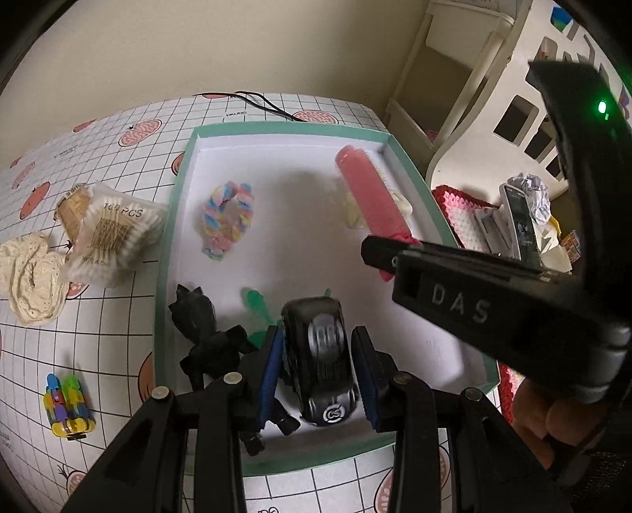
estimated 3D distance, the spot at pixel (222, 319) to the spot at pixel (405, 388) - 0.121 m.
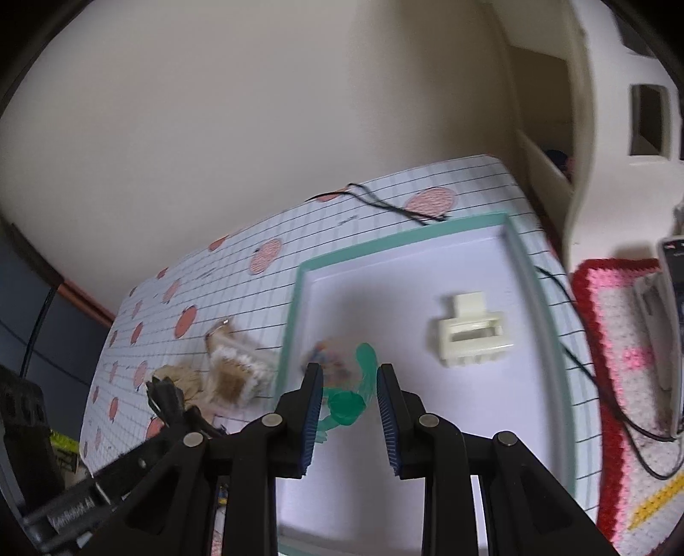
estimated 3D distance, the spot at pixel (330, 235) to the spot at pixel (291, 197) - 0.225 m.
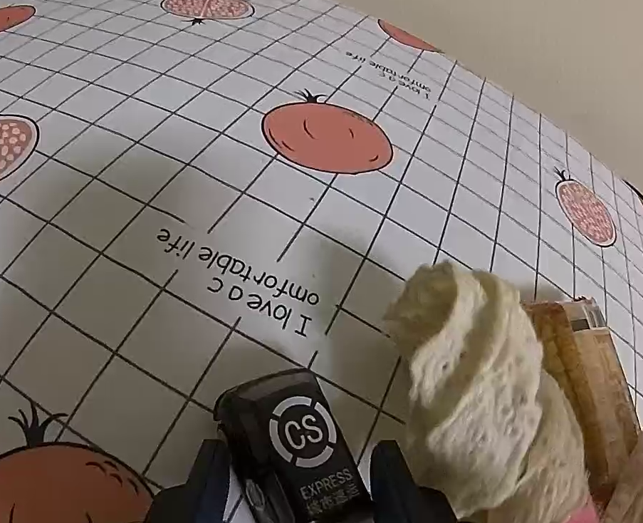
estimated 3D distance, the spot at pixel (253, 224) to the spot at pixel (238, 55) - 0.144 m.
